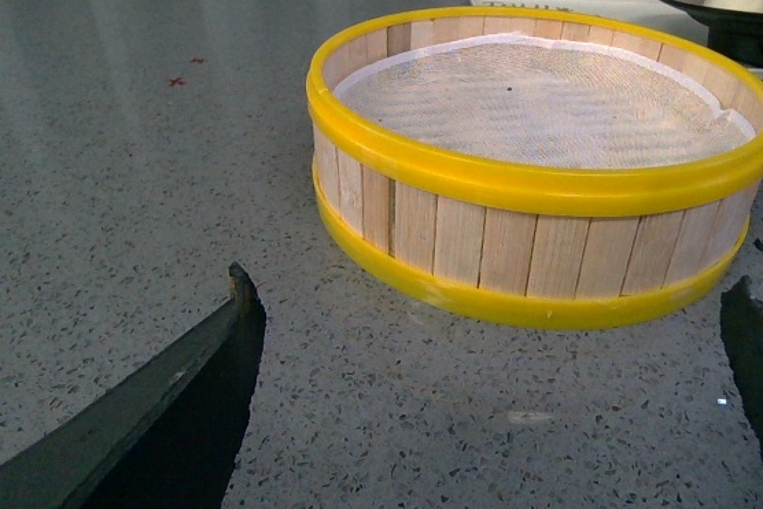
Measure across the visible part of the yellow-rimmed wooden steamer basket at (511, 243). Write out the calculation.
True size ≈ 17.8 cm
Edge pixels: (314, 156), (759, 181)
Size in pixels = sqrt((759 - 314)^2 + (181 - 156)^2) = 446 px
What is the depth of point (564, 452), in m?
0.162
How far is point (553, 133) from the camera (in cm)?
28.5
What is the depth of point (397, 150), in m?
0.189
